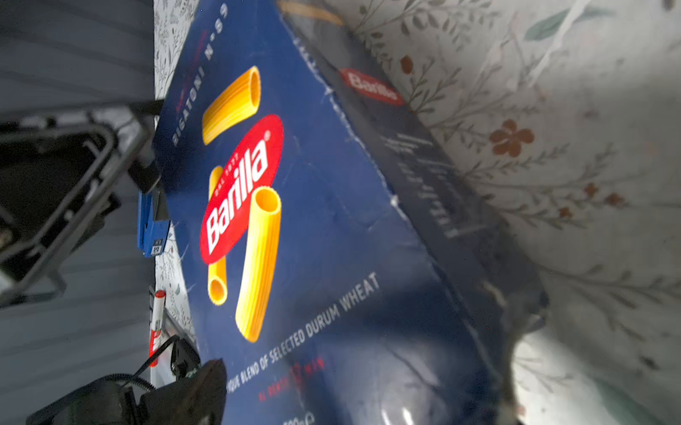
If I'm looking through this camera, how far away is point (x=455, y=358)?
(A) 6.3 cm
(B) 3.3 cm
A

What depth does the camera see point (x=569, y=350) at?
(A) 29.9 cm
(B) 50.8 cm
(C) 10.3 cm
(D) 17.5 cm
C

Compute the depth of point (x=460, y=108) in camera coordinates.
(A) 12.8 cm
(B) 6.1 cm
A

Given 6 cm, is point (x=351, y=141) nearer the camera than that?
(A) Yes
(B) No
B

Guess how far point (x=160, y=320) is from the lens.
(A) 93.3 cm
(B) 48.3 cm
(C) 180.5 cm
B

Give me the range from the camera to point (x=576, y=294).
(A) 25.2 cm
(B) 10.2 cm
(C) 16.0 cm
B

